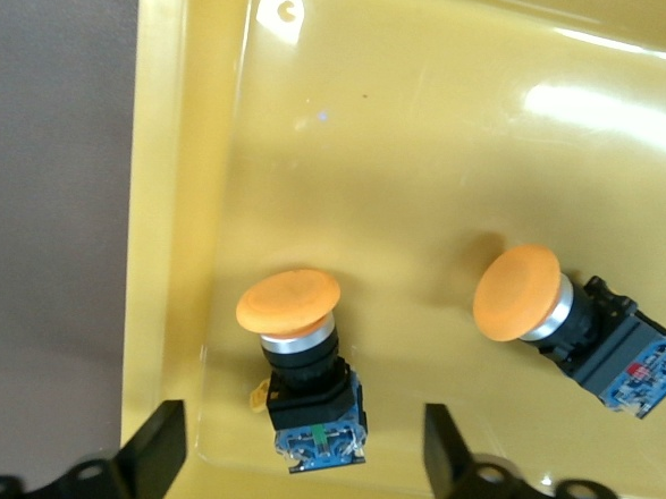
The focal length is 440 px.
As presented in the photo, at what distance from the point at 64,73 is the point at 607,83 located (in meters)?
0.196

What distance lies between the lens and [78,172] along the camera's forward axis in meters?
0.169

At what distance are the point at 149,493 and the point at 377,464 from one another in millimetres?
129

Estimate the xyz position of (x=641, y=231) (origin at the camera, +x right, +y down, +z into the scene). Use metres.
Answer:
(0.127, -0.007, 0.178)

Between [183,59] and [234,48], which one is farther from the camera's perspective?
[234,48]

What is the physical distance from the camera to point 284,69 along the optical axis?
0.157m

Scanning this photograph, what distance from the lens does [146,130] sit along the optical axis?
0.442 feet

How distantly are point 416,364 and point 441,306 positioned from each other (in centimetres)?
3.0

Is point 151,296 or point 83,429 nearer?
point 151,296

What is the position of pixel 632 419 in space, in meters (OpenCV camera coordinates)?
(0.146, 0.083, 0.209)

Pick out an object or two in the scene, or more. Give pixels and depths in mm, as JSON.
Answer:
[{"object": "yellow tray", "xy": [426, 152], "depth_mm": 167}, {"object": "yellow button", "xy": [298, 362], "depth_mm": 159}]

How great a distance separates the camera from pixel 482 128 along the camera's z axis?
0.164 m

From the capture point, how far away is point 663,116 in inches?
6.40

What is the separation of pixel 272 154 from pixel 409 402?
128 mm

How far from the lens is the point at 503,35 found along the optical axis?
153mm

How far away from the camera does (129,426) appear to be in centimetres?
17.2

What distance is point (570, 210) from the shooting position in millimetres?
174

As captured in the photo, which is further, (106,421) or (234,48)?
(106,421)
